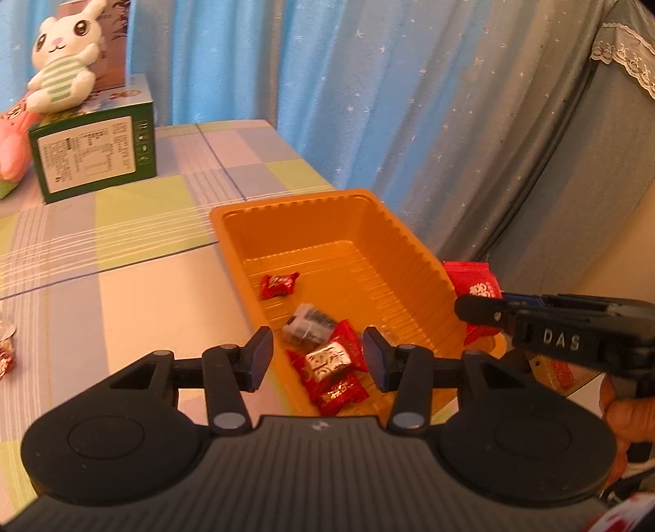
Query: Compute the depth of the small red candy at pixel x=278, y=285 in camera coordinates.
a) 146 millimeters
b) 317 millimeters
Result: b) 317 millimeters
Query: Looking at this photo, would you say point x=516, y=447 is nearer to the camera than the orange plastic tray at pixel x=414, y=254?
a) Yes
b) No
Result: a) Yes
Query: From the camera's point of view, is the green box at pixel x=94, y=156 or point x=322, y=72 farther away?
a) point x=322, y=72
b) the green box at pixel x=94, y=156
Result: a) point x=322, y=72
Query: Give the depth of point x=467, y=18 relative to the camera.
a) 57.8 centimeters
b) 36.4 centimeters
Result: a) 57.8 centimeters
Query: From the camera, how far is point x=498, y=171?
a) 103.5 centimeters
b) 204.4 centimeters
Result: a) 103.5 centimeters
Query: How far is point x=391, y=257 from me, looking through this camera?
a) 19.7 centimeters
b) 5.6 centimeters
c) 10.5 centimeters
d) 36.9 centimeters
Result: d) 36.9 centimeters
